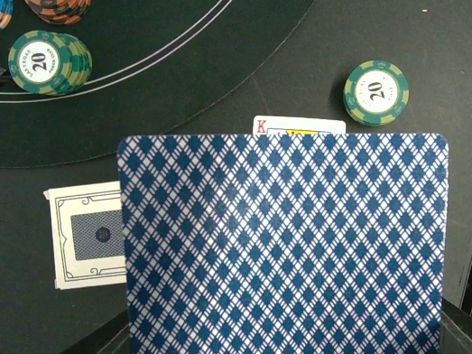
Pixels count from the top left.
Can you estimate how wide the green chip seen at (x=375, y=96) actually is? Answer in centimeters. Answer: 4.0 cm
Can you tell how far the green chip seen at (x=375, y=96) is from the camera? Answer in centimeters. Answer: 22.0 cm
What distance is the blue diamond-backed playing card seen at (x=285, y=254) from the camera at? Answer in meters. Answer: 0.067 m
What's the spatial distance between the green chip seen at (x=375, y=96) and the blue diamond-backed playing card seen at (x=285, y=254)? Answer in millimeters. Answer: 176 mm
